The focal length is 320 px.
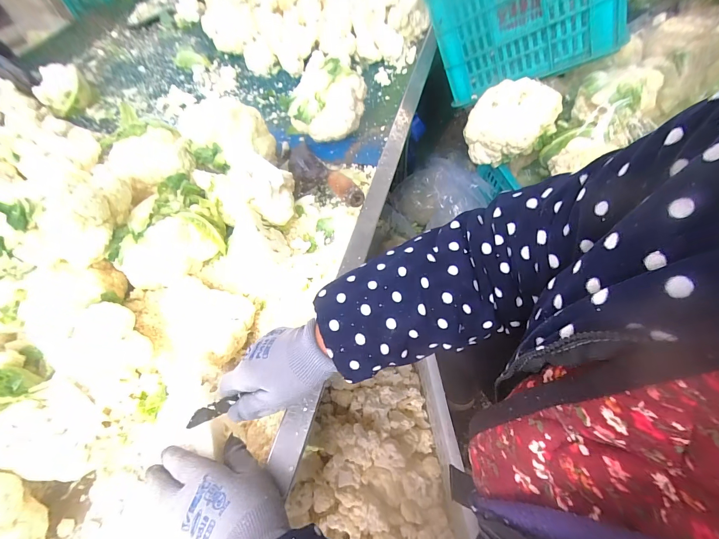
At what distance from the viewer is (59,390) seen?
1.264 ft

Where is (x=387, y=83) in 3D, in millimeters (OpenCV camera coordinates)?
(69, -457, 795)

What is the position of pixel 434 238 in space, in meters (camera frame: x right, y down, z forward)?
(0.074, -0.030, 0.319)

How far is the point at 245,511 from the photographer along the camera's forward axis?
0.256 meters

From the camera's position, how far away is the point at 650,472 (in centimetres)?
14.4

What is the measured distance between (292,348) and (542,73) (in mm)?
771

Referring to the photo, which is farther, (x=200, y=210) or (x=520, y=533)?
(x=200, y=210)

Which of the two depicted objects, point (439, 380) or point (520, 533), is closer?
point (520, 533)

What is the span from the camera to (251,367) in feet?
0.973

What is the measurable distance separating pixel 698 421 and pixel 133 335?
526mm

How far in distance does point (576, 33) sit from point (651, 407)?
2.481ft

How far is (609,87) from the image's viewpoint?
1.989ft

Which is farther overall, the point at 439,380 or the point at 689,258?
the point at 439,380

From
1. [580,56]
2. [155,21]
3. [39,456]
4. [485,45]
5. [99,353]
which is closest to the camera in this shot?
[39,456]

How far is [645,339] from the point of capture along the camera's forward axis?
0.136 metres

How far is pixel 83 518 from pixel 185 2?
4.334 feet

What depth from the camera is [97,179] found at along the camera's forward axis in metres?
0.465

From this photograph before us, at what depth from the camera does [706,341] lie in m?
0.122

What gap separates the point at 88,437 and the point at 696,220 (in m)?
0.547

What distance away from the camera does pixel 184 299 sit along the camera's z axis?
0.450m

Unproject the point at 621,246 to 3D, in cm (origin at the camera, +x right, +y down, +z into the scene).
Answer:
(13.2, -1.2, 16.3)

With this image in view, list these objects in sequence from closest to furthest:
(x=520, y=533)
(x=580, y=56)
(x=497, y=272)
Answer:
(x=520, y=533)
(x=497, y=272)
(x=580, y=56)

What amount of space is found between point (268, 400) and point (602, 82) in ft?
2.612
